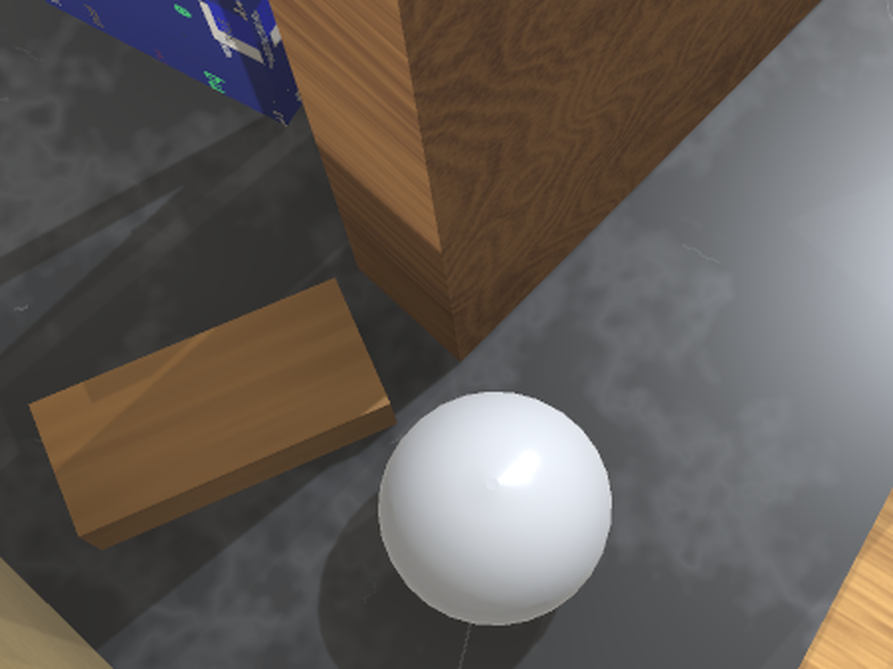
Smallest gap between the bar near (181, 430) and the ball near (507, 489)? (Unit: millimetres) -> 9 millimetres
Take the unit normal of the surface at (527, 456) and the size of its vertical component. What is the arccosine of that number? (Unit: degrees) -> 23°
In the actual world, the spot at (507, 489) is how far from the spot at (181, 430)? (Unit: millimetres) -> 70 millimetres
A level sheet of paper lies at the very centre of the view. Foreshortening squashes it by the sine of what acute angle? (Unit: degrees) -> 72°
